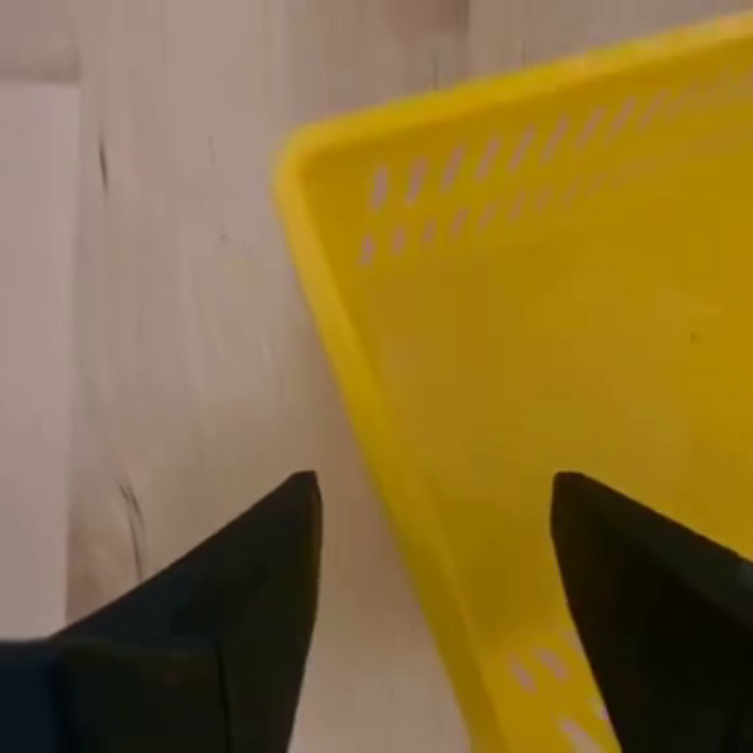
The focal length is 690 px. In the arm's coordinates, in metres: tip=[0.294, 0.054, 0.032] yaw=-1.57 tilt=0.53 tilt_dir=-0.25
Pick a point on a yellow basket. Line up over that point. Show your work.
Yellow basket: at (676, 252)
Spot straight below the gripper: (397, 494)
Gap right in the image ≈ 0.066 m
Gap up in the image ≈ 0.057 m
Image right, in the arm's axes = (cos(yaw), sin(yaw)) = (cos(-1.57), sin(-1.57)) = (0.001, -1.000)
Image up, in the arm's axes = (-sin(yaw), cos(yaw)) = (1.000, 0.001)
Move = gap right * image right + gap up * image up = 0.066 * (0.001, -1.000) + 0.057 * (1.000, 0.001) = (0.057, -0.066) m
Goal = tip + move = (0.294, 0.054) + (0.057, -0.066) = (0.351, -0.012) m
Length of the move = sqrt(0.057^2 + (-0.066)^2) = 0.087 m
Lined up to begin with (within 0.02 m)? 0.087 >= 0.02, so no
